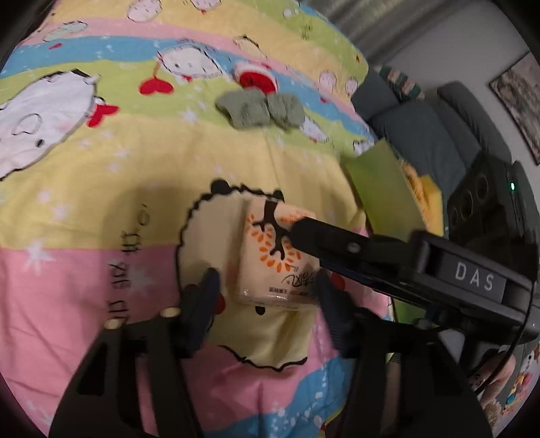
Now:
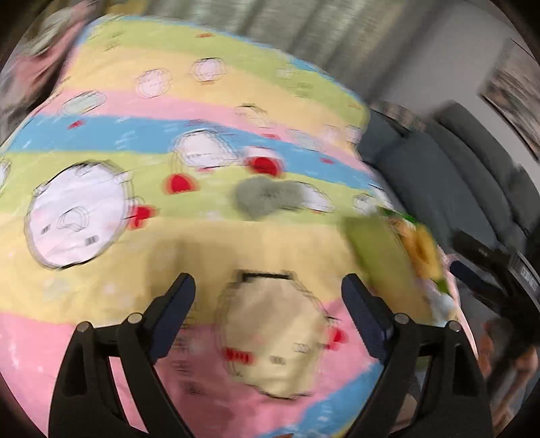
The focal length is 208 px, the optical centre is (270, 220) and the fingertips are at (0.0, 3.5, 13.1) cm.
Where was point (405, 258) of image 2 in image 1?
[413, 199]
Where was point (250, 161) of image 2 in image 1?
[239, 74]
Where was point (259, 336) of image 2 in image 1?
[232, 269]
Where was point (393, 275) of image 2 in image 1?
[398, 218]
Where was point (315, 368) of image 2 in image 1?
[309, 323]
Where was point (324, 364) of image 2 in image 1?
[321, 319]
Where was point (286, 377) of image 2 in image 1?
[271, 336]
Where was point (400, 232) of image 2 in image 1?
[407, 173]
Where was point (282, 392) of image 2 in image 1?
[266, 357]
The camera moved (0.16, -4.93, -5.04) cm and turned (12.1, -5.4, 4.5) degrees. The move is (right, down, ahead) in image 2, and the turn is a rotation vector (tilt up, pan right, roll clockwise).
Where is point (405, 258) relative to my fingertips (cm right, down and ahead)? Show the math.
Same point in image 1: (413, 199)
Lens distortion: large, but it mostly cancels out here
Corrected for the turn = (413, 199) rotated by (-12.1, 5.4, -4.5) degrees = (443, 230)
Shift in x = 443 − 405 = 38 px
Pixels from centre = 443 − 270 = 173 px
Depth = (focal length × move right − pixels from centre × move ahead) ÷ shift = (208 × 0.16 − 173 × (-5.04)) ÷ 38 = (33.28 − (-871.92)) ÷ 38 = 905.2 ÷ 38 = 23.8 cm
Right of the camera ≈ 18.6 cm
Down from the camera ≈ 5.2 cm
From the fingertips = (right, down, depth) − fingertips = (18.6, 5.2, 23.8) − (0.0, 3.5, 13.1) = (18.6, 1.7, 10.7) cm
Between the fingers? no
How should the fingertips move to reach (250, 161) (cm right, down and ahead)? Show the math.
Same point in image 1: (239, 74)
Lens distortion: too large to triangulate
Estimated depth ≈ 32.2 cm
Right of the camera ≈ -3.2 cm
Down from the camera ≈ -9.5 cm
From the fingertips = (right, down, depth) − fingertips = (-3.2, -9.5, 32.2) − (0.0, 3.5, 13.1) = (-3.2, -13.0, 19.1) cm
Between the fingers? no
